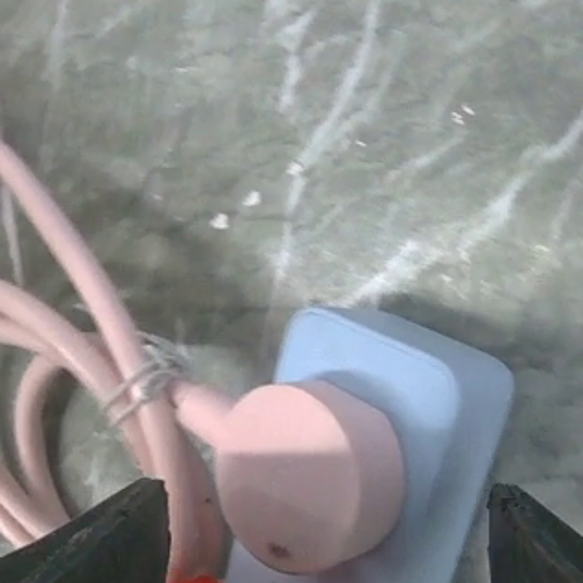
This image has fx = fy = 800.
[INFO] the pink plug - width (mm): 38
[INFO] estimated 3D distance, the pink plug located at [309, 480] to the pale-blue strip located at [436, 410] (mm): 28
[INFO] the pink plug observed depth (mm): 151
